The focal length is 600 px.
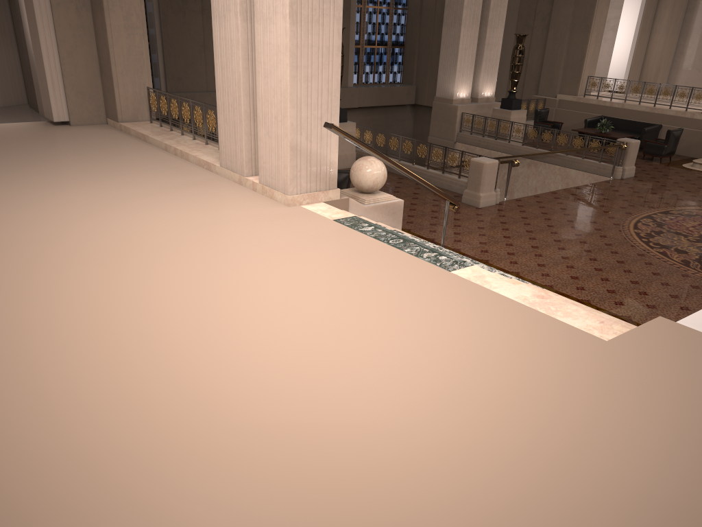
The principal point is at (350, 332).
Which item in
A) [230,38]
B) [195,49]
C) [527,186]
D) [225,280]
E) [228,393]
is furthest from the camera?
[195,49]

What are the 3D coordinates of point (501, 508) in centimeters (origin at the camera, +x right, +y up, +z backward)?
(70, -81, -281)

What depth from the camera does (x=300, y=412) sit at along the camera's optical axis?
3.42 meters

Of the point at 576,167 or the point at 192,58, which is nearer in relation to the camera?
the point at 576,167

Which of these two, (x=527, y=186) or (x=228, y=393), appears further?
(x=527, y=186)

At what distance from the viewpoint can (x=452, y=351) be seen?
4.13m

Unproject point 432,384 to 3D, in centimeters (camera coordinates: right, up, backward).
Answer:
(50, -32, -374)

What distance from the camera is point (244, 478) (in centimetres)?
291

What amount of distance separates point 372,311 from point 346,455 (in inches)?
68.7

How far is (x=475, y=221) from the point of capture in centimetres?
1024

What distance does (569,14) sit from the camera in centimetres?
1842

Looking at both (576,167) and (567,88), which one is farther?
(567,88)

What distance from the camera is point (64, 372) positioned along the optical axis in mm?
3677

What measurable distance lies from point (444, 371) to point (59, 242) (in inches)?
156

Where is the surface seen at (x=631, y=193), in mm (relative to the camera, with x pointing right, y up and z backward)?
(5793, 2866, -12463)

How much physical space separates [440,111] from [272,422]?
15.7 metres

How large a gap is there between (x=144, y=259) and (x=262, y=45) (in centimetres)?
297

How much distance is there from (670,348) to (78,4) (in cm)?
1102

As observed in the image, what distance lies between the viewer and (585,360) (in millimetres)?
4094

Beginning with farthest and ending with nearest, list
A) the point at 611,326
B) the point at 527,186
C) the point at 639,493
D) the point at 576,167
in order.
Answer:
the point at 527,186
the point at 576,167
the point at 611,326
the point at 639,493

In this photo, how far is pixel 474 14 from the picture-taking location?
16061 millimetres

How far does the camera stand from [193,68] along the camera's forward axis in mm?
18705

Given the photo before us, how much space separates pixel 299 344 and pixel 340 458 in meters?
1.22
